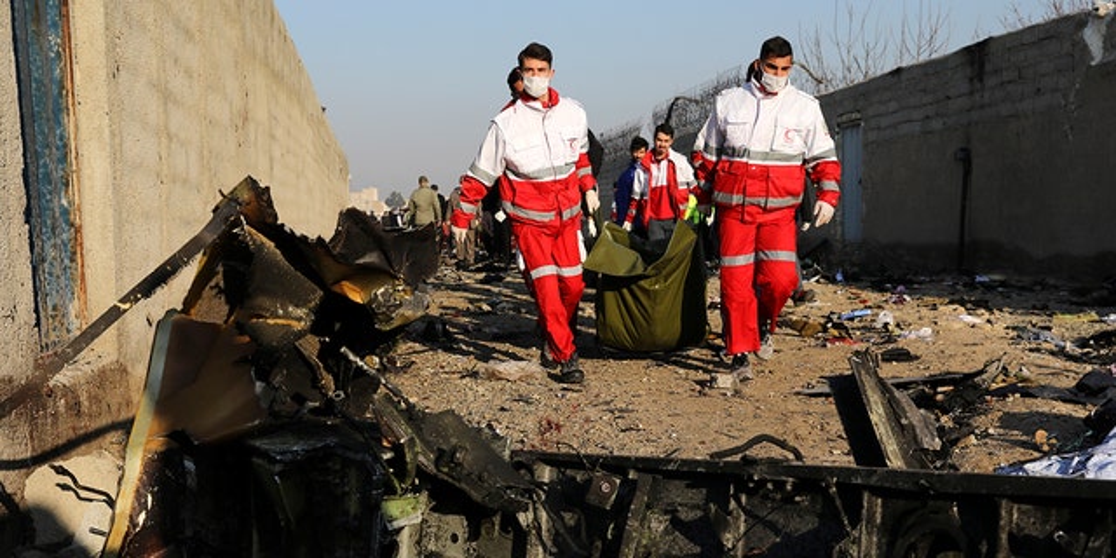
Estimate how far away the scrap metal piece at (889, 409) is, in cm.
290.2
